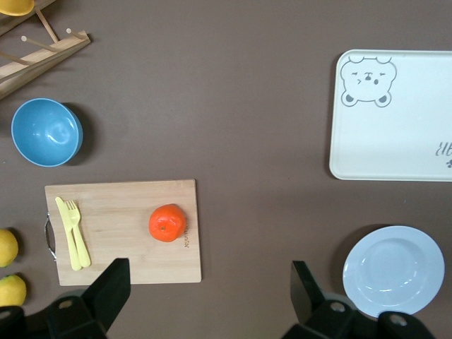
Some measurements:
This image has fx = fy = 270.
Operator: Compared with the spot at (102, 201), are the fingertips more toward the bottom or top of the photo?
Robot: bottom
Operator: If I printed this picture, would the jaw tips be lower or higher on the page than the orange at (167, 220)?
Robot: lower
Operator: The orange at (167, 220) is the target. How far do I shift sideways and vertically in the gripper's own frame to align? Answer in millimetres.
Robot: left 112 mm, then down 66 mm
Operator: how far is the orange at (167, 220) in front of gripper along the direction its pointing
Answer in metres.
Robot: 0.374 m
